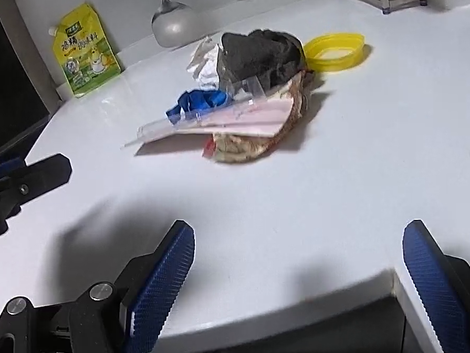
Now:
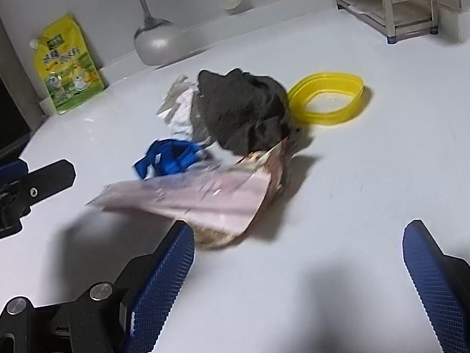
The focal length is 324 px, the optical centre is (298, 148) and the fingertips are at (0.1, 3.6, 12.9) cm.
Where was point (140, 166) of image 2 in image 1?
[172, 112]
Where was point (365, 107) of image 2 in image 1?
[367, 57]
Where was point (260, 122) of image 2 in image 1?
[280, 66]
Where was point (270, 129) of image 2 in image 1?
[289, 70]
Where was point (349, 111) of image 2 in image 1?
[354, 59]
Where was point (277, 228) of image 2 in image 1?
[300, 142]
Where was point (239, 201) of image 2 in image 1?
[269, 117]
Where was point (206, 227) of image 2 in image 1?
[242, 137]
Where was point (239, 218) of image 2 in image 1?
[271, 127]
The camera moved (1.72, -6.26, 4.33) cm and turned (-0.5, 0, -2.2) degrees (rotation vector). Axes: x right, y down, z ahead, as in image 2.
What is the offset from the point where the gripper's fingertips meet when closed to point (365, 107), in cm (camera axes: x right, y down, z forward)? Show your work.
Same point in image 1: (367, 57)
Lens distortion: too large to triangulate
Depth by eye ≈ 30.7 cm
Right of the camera ≈ 6.5 cm
Down from the camera ≈ -4.0 cm
Offset = (right, down, depth) - fingertips = (6.5, -4.0, 30.7) - (0.1, 3.6, 12.9) = (6.4, -7.6, 17.8) cm
Is that point where the fingertips would close? no
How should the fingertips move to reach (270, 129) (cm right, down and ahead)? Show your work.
Same point in image 1: (289, 70)
Lens distortion: small
Without the rotation = (289, 70) rotated by (0.5, 0, 2.2) degrees = (292, 67)
Parallax in y = 67 - 129 = -62 px
Pixels from centre = 67 - 148 = -81 px
Depth = (focal length · move down - pixels from centre · move ahead) / parallax = (324 · (-6.26) - (-81) · 4.33) / (-62) = (-2028.24 - (-350.73)) / (-62) = -1677.51 / (-62) = 27.1 cm
Right of the camera = (x - centre x) · depth / focal length = (270 - 298) · 27.1 / 324 = -2.3 cm
Down from the camera = (y - centre y) · depth / focal length = (129 - 148) · 27.1 / 324 = -1.6 cm
Offset = (right, down, depth) - fingertips = (-2.3, -1.6, 27.1) - (0.1, 3.6, 12.9) = (-2.4, -5.2, 14.2) cm
Is that point where the fingertips would close? no
